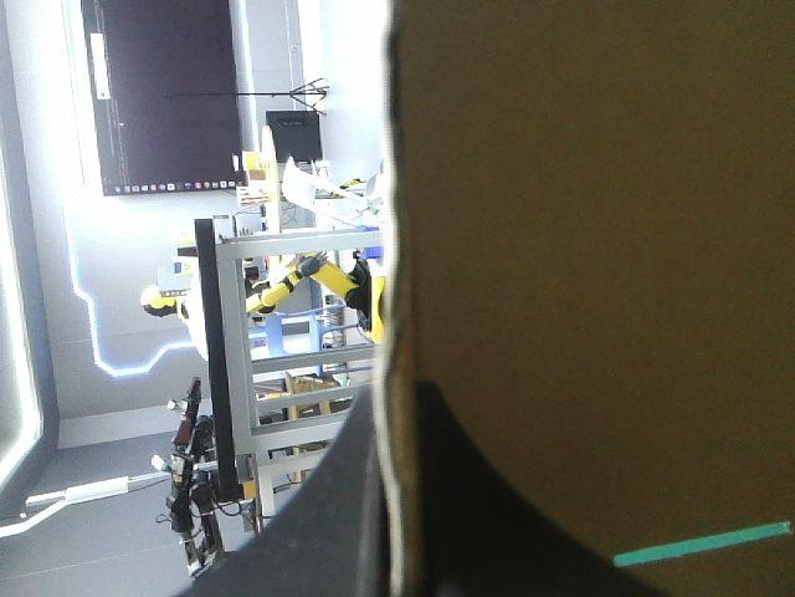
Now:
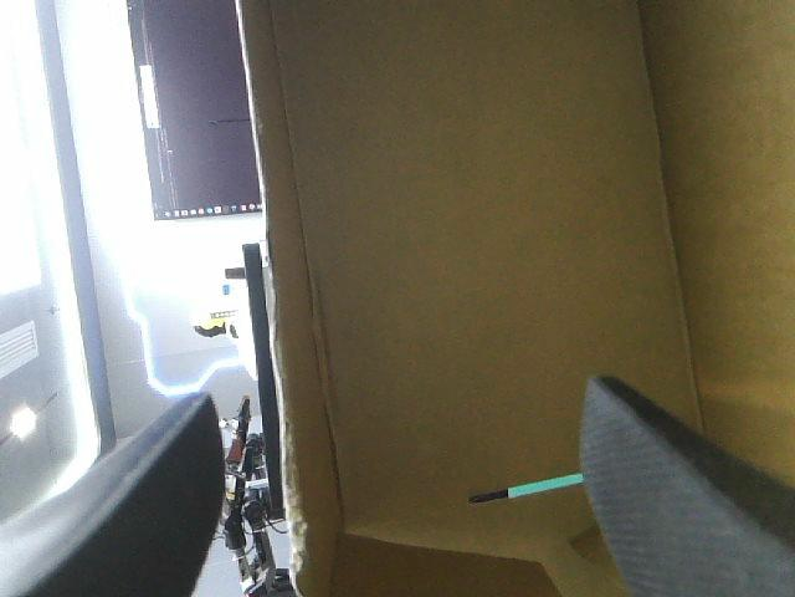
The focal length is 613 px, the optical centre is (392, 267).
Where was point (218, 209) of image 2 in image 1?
[171, 186]
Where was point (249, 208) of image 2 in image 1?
[203, 186]
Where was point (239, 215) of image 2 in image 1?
[192, 193]
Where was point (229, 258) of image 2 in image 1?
[180, 237]
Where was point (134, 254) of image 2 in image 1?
[81, 230]
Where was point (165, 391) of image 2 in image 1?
[114, 372]
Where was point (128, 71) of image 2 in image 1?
[78, 41]
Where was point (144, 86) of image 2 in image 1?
[95, 56]
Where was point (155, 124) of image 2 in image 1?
[106, 96]
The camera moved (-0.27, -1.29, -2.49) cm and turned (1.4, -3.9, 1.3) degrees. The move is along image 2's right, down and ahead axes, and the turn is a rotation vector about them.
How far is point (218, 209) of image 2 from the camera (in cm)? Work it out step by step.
Match in image 1: (171, 186)
Lens distortion: small
Corrected for the turn = (171, 186) rotated by (-1.4, 3.9, -1.3) degrees = (216, 207)
Parallax in x = 216 − 218 = -2 px, too small to triangulate
Depth ≈ 498.3 cm
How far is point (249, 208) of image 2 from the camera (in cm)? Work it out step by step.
Match in image 1: (203, 186)
Lens distortion: small
Corrected for the turn = (203, 186) rotated by (-1.4, 3.9, -1.3) degrees = (247, 206)
Parallax in x = 247 − 249 = -2 px, too small to triangulate
Depth ≈ 502.9 cm
